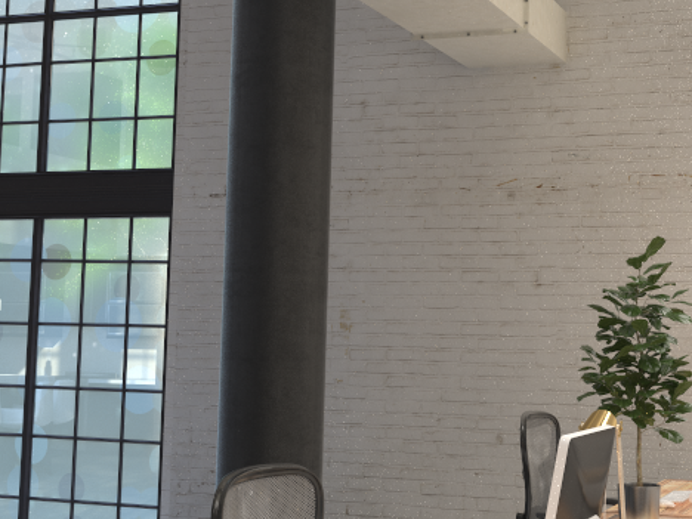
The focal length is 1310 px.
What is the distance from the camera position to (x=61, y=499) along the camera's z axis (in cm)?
893

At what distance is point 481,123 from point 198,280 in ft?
6.70

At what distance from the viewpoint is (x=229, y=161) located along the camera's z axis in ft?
21.9

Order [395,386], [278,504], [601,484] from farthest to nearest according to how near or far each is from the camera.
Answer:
[395,386] → [278,504] → [601,484]

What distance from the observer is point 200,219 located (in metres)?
8.28

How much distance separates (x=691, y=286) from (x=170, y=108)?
3703 millimetres

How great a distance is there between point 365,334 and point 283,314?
1385 mm

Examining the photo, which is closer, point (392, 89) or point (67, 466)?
point (392, 89)

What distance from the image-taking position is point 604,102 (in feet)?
23.8

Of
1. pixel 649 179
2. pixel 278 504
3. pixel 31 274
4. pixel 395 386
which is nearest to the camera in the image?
pixel 278 504

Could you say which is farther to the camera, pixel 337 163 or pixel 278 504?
pixel 337 163

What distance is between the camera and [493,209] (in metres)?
7.50

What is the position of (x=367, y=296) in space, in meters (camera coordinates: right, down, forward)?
(0.13, 0.22, 7.78)

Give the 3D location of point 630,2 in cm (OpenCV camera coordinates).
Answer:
(160, -145, 724)

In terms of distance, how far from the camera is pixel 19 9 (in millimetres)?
9357

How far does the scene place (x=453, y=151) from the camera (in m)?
7.62

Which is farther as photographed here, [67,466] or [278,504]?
[67,466]

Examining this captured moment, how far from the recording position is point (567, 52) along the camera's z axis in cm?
737

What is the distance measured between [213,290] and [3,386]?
1903mm

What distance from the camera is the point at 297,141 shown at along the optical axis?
6.53 metres

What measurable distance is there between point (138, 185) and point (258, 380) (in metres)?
2.75

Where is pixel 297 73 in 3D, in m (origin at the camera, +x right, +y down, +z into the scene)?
(-0.24, -0.93, 6.54)

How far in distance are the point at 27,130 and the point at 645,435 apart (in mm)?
4777
